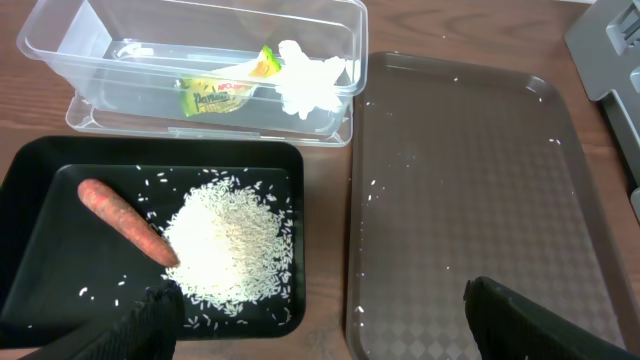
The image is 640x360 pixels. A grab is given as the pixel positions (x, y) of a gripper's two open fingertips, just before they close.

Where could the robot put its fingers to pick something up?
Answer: [[112, 243], [151, 209]]

